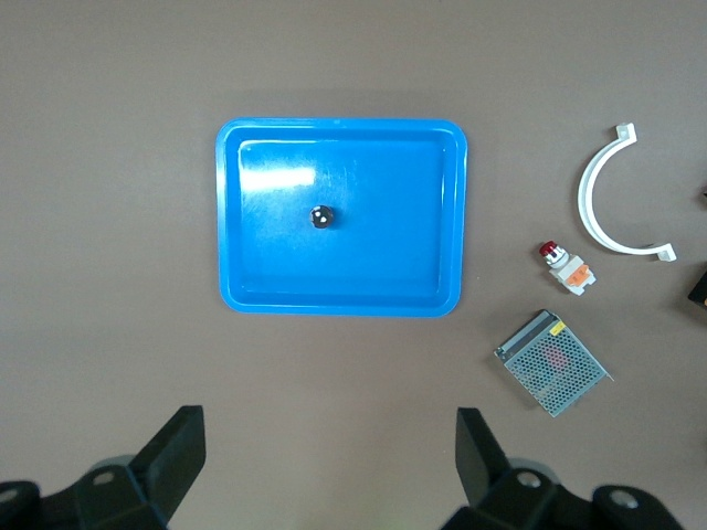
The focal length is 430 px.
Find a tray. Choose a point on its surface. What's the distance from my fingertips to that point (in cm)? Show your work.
Where the fingertips would meet: at (330, 431), depth ≈ 16.4 cm
Tray: at (253, 276), depth ≈ 62.2 cm
Forward = object depth - fingertip depth = 62.2 - 16.4 = 45.8 cm
Right of the fingertips ≈ -14.0 cm
Down from the fingertips ≈ -5.2 cm
Straight-line distance = sqrt(forward^2 + right^2 + down^2) = sqrt(45.8^2 + (-14.0)^2 + (-5.2)^2) = 48.2 cm
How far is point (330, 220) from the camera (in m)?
0.567
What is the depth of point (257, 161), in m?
0.599
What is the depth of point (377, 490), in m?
0.667
